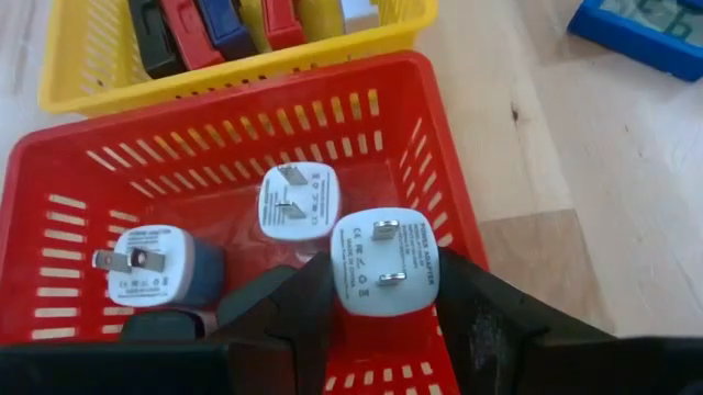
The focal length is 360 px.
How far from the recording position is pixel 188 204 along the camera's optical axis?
0.564 feet

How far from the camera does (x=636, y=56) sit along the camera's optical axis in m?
0.170

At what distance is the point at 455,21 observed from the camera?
19.2 cm

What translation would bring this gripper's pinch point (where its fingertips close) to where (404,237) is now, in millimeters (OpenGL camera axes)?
(4, 9, 9)

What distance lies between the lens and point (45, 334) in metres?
0.120

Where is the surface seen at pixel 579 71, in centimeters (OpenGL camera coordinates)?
(11.2, 6.4, -17.4)

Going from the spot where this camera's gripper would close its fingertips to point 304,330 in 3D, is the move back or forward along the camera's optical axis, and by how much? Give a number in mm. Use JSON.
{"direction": "back", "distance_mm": 44}

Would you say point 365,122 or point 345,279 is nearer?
point 345,279

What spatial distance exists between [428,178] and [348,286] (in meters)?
0.049

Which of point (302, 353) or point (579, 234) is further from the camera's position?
point (579, 234)

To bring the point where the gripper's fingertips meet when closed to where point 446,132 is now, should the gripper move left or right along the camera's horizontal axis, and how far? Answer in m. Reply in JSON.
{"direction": "right", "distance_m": 0.018}

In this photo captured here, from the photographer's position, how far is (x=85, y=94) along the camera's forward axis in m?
0.149

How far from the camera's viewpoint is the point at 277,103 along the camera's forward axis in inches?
5.07

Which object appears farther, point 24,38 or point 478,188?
point 24,38

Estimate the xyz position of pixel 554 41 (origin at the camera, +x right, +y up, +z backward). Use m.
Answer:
(0.103, 0.082, -0.181)

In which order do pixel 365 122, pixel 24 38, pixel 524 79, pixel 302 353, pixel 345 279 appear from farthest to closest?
pixel 24 38 > pixel 524 79 > pixel 365 122 > pixel 345 279 > pixel 302 353

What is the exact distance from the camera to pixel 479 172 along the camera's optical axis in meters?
0.164

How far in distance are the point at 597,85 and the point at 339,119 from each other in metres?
0.129

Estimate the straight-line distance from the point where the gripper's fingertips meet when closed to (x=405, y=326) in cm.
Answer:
4.9

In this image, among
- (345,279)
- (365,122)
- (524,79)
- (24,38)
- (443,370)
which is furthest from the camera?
(24,38)

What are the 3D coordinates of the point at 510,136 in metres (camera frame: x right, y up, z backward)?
(0.074, 0.031, -0.168)

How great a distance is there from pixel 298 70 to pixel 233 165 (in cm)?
5.2

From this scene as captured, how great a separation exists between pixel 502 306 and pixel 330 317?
0.042 metres

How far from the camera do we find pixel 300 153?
155mm

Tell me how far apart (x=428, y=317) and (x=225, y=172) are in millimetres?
108

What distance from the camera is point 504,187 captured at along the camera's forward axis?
160 millimetres

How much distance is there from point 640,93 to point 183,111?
202mm
